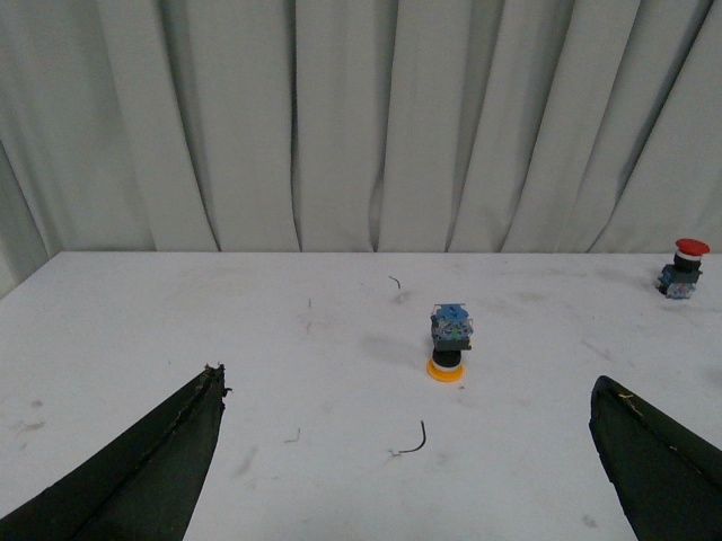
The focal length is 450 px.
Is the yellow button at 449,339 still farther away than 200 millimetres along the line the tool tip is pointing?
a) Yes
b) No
a
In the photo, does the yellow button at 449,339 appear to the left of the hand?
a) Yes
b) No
b
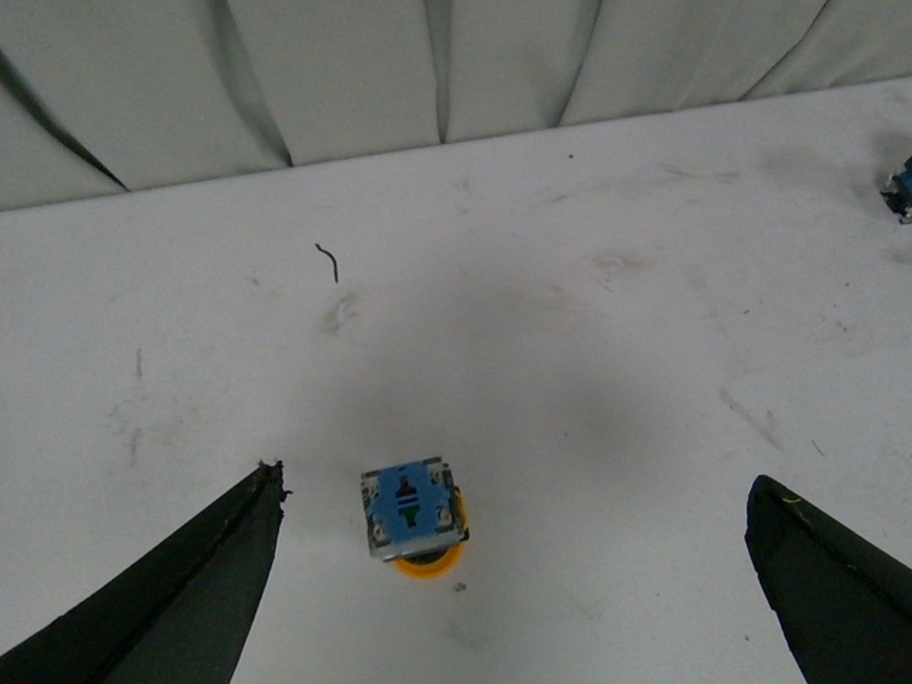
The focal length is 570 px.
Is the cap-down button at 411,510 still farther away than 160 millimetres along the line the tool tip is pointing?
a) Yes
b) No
b
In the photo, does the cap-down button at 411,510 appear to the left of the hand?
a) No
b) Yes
b
